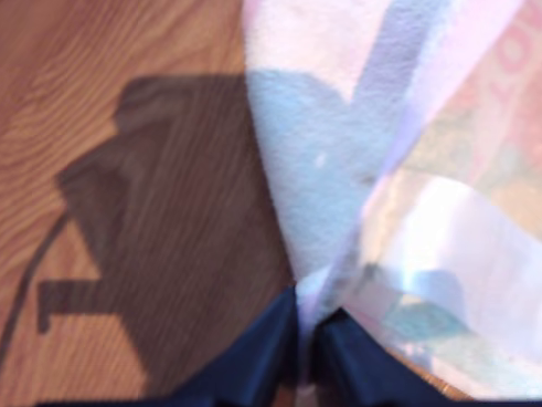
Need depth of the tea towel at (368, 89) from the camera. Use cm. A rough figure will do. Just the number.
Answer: 19
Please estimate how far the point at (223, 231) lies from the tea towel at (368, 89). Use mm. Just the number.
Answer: 80
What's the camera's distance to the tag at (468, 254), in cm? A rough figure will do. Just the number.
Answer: 17
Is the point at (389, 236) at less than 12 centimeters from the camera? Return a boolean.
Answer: False
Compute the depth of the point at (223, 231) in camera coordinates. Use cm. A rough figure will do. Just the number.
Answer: 20
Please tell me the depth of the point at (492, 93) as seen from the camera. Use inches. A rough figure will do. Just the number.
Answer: 7
